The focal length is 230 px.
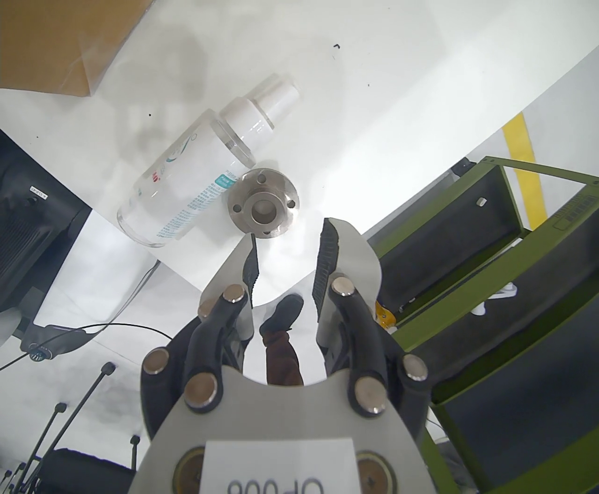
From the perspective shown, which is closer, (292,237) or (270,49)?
(270,49)

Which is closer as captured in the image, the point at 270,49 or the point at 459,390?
the point at 270,49

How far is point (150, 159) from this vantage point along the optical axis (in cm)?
16.3

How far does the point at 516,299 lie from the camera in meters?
0.579

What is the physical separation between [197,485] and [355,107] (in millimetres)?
200

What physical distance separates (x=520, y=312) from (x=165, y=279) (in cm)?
118.7

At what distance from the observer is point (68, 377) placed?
3.418ft

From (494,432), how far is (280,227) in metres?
0.940

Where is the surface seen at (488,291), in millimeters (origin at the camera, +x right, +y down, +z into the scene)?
(445, 116, 475)

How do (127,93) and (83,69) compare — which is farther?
(127,93)

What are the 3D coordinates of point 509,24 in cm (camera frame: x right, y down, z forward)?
(16.3, -15.9, 13.8)

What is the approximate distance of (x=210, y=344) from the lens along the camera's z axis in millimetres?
68

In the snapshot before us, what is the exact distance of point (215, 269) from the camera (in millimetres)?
207

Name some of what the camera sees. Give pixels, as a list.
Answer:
- clear spray bottle [186,187]
- small round metal ring [264,210]

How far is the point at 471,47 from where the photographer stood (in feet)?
0.475

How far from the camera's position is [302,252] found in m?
0.206

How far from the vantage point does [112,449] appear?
134.3 cm

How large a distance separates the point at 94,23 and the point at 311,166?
0.484ft
